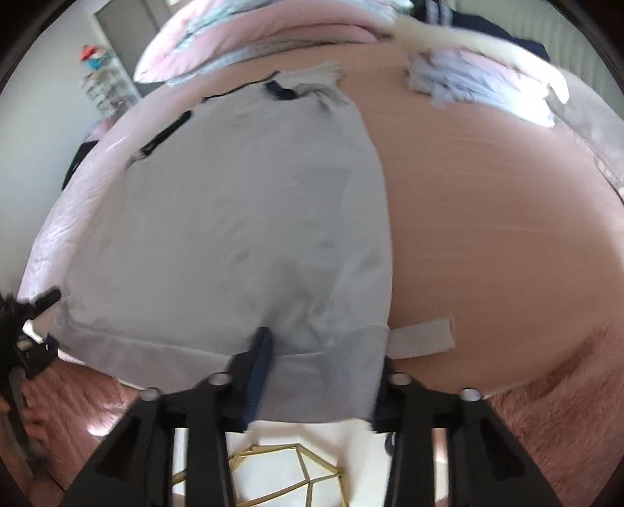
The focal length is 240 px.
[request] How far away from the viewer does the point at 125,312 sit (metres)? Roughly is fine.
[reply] 0.17 m, roughly.
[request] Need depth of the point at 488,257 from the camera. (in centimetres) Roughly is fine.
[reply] The point at 488,257 sits about 12 cm away.
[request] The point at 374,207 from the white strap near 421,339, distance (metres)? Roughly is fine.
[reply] My estimate is 0.09 m.
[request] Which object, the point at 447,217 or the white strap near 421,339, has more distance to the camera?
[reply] The point at 447,217 is the more distant one.
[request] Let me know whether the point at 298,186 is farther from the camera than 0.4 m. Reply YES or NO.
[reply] NO
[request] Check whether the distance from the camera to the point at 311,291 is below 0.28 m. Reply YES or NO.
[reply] YES
